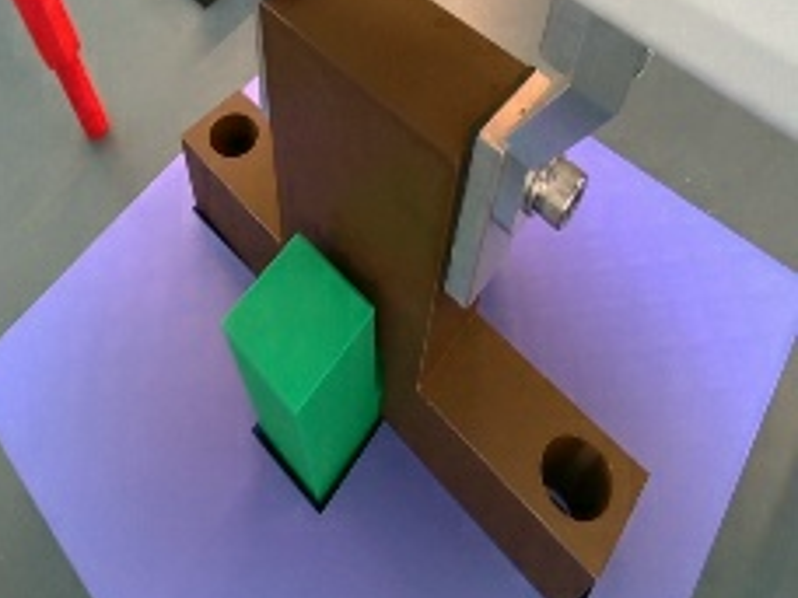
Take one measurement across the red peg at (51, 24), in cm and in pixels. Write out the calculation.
Physical size ≈ 1.8 cm
Edge pixels: (32, 34), (66, 17)
Size in the image = √((66 - 32)² + (34 - 17)²) = 38 px
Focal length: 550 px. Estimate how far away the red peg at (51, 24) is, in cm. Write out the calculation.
Depth = focal length · physical size / size in the image = 550 · 1.8 / 38 = 26.1 cm
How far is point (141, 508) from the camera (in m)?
0.18
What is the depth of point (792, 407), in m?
0.24
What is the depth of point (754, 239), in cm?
27.3
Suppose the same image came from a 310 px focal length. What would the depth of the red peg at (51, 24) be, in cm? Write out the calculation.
Depth = focal length · physical size / size in the image = 310 · 1.8 / 38 = 14.7 cm
